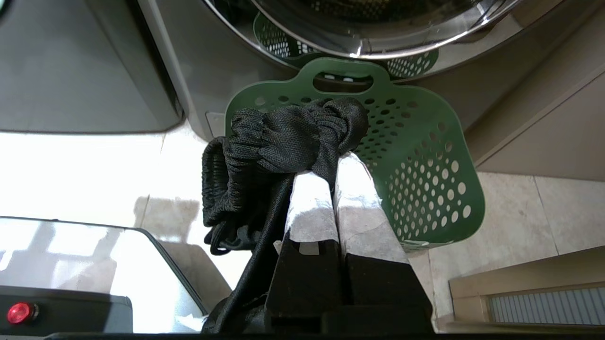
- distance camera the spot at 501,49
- 18.8 in
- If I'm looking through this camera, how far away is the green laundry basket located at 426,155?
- 23.3 in
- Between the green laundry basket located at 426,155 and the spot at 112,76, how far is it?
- 24.7 in
